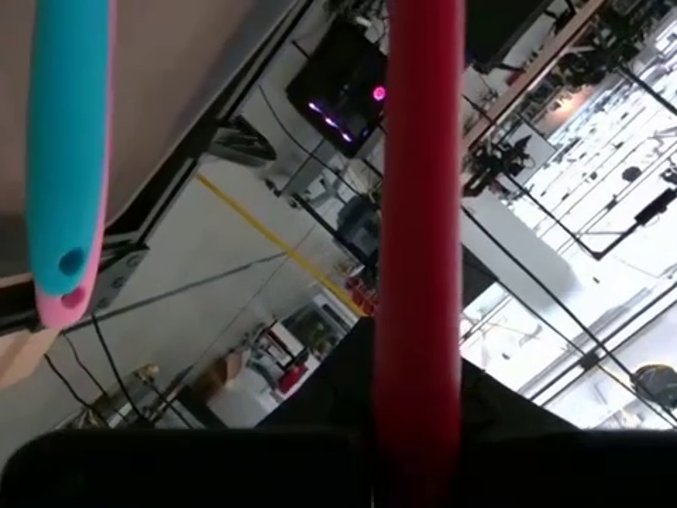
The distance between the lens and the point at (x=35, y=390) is 2.61 m.
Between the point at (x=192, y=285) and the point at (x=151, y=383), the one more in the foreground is the point at (x=192, y=285).
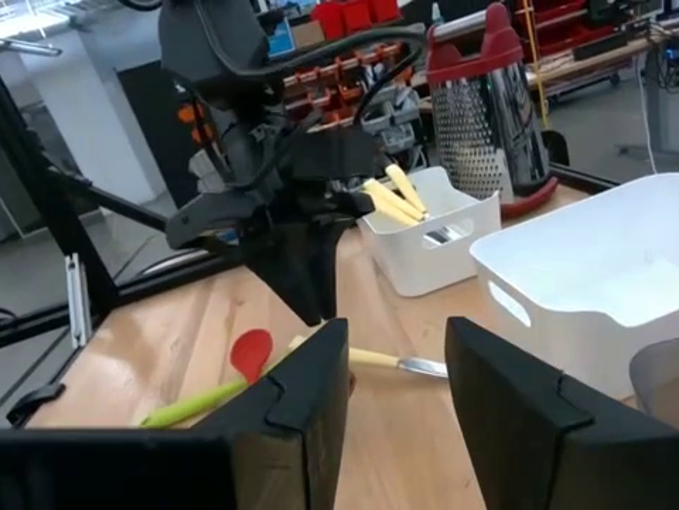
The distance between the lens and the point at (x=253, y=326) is 0.56 m.
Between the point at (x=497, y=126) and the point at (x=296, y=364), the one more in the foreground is the point at (x=296, y=364).
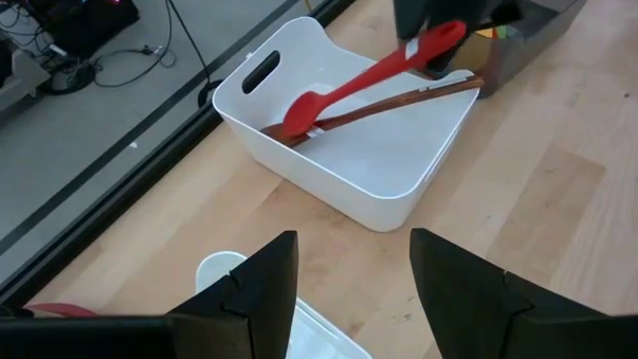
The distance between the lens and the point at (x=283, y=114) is 0.38 m.
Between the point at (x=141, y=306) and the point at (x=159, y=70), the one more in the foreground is the point at (x=141, y=306).
